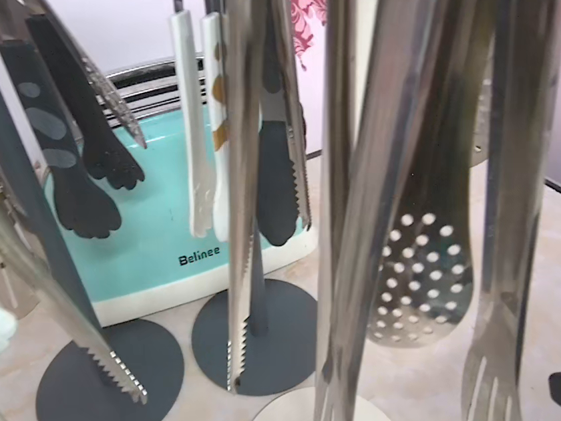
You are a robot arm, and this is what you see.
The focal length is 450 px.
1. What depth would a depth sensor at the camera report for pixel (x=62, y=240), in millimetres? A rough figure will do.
314
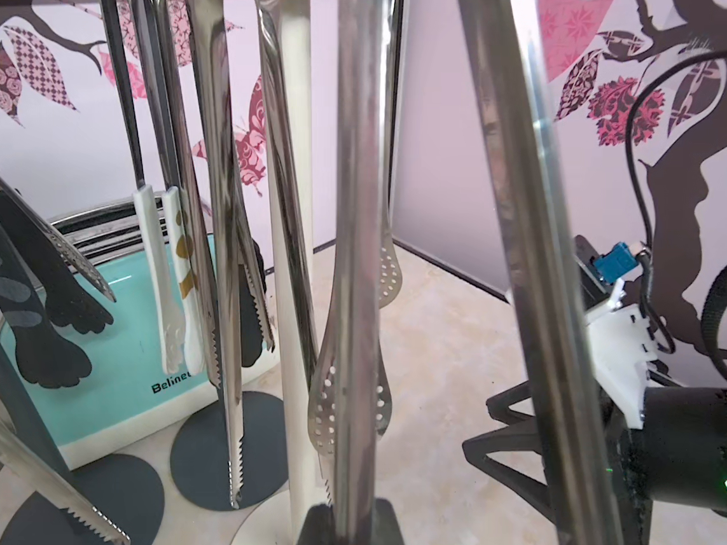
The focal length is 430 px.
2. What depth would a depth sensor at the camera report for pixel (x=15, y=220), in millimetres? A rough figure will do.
249
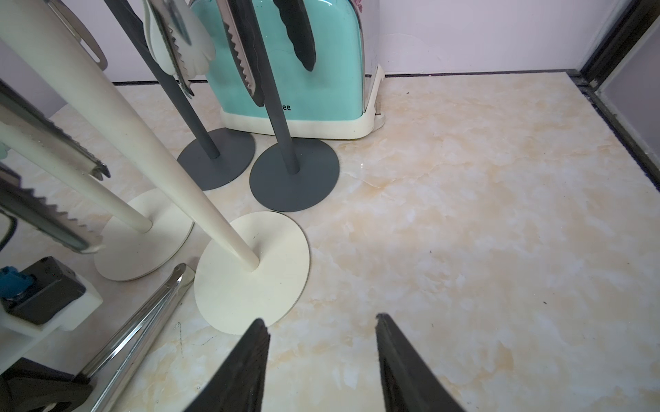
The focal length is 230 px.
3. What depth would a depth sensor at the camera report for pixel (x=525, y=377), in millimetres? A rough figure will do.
194
